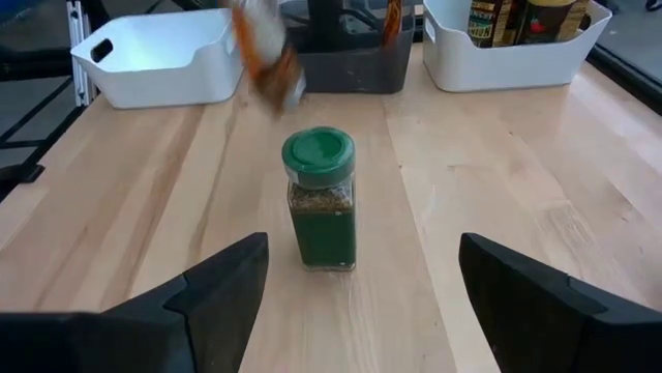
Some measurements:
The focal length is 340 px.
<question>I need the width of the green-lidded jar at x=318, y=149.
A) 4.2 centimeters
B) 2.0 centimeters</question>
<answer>A</answer>
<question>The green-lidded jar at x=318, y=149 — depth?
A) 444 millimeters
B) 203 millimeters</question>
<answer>B</answer>
